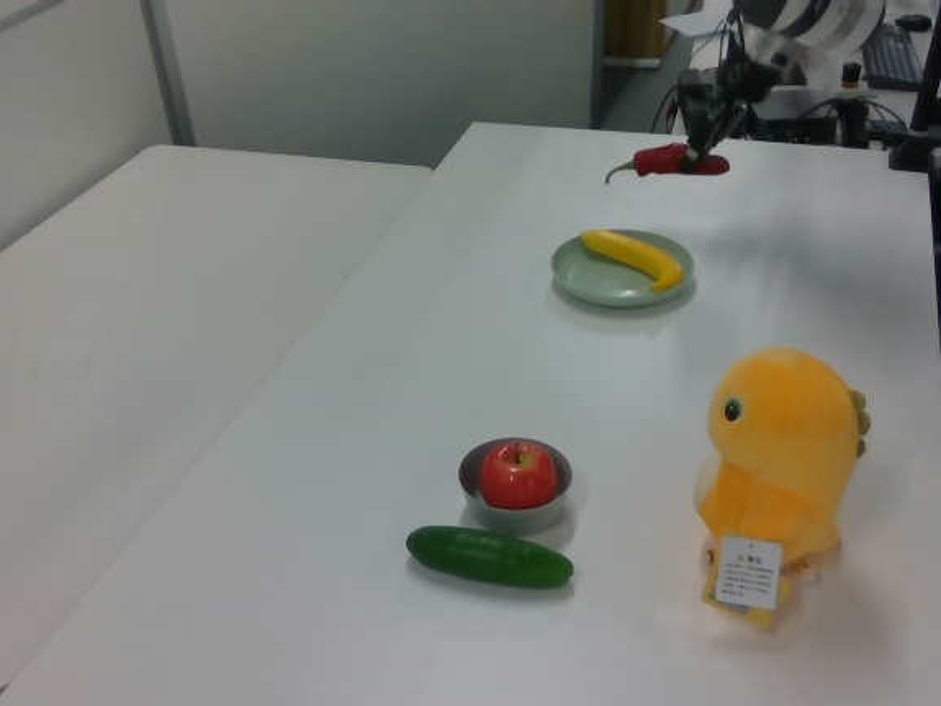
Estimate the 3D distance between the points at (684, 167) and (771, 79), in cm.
16.2
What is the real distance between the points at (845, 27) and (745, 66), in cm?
16.1
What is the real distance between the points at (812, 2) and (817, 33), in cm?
4.5
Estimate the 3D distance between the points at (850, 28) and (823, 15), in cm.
4.1
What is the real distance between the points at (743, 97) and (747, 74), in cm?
3.0
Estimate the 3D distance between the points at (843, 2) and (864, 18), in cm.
3.7
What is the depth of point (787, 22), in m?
1.169
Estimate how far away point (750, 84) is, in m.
1.321
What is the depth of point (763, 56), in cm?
129.2
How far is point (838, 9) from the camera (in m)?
1.158
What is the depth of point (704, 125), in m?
1.345
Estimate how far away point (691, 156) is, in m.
1.403
